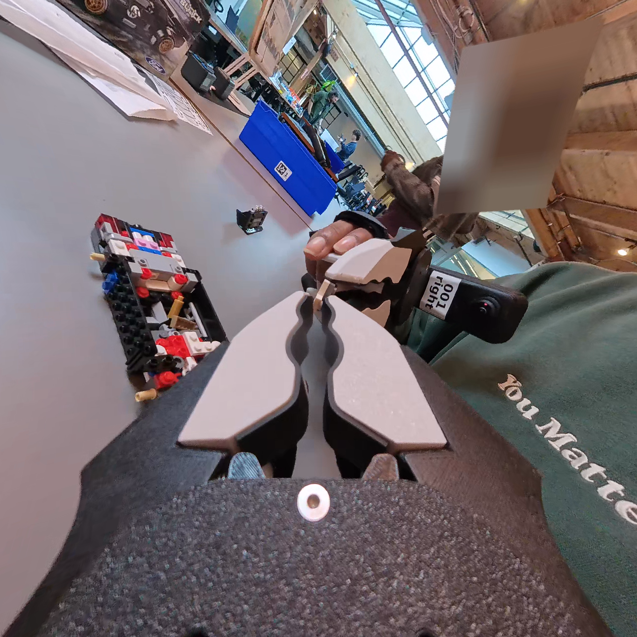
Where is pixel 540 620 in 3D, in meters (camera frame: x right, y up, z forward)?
(0.031, -0.042, 0.037)

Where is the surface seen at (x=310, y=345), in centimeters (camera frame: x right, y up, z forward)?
(-1.0, -3.3, 33.0)

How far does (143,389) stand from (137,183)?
0.719 ft

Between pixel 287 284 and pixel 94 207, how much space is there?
0.223m

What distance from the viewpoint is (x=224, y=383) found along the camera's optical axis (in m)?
0.078

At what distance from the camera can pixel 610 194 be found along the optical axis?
3832mm

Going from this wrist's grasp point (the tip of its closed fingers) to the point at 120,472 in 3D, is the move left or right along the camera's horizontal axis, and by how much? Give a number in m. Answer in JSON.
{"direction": "left", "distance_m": 0.041}

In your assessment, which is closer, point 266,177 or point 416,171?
point 266,177

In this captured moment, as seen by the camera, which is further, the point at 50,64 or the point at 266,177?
the point at 266,177

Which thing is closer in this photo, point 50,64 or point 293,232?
point 50,64

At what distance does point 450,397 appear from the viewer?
0.246ft

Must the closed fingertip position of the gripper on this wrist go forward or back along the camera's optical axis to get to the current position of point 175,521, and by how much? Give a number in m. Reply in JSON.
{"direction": "back", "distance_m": 0.097}

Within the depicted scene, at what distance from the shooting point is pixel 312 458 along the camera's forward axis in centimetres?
22.0

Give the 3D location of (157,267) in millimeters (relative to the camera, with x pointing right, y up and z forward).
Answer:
(-110, 35, 183)

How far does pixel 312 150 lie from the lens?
2.687 metres

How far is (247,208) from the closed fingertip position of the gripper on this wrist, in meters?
0.365

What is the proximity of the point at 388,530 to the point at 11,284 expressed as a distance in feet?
0.645

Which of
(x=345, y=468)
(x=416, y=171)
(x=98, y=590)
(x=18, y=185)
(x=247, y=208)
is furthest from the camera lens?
(x=416, y=171)

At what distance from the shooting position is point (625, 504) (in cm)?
14.9

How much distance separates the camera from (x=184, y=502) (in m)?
0.049

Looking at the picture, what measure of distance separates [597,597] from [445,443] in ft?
0.564

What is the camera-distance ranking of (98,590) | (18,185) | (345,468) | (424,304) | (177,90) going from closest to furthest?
(98,590) → (18,185) → (345,468) → (424,304) → (177,90)

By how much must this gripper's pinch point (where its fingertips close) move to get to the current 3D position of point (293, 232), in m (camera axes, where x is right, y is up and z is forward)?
(-0.051, 0.170, 0.415)

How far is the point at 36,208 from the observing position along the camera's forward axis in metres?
0.168

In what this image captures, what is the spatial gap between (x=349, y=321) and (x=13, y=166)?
0.242 meters

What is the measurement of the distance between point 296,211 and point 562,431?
649mm

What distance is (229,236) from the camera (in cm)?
33.9
